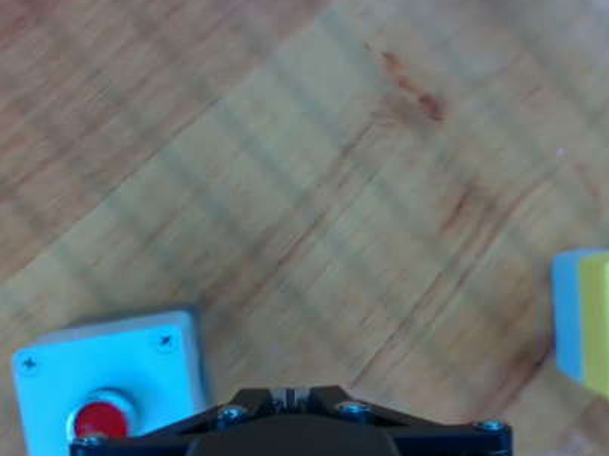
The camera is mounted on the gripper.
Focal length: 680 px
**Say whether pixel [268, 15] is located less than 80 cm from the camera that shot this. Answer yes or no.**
yes

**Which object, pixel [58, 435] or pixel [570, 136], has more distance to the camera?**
pixel [570, 136]

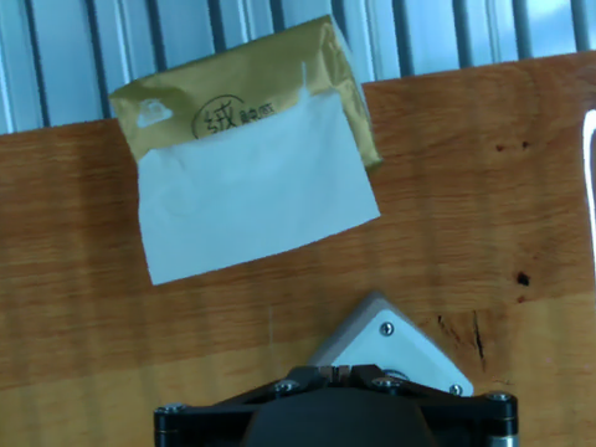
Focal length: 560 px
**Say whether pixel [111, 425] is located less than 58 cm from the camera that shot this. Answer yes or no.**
yes

